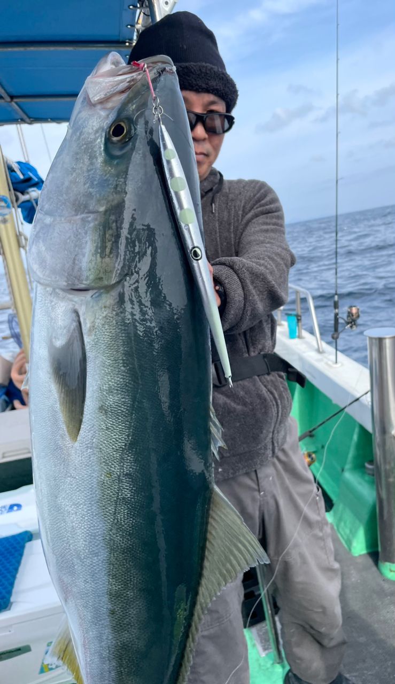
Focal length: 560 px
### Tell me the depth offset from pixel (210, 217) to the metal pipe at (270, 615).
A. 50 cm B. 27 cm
B

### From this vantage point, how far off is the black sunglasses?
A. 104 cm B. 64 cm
A

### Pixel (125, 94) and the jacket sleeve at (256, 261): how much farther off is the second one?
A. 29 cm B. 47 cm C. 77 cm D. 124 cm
A

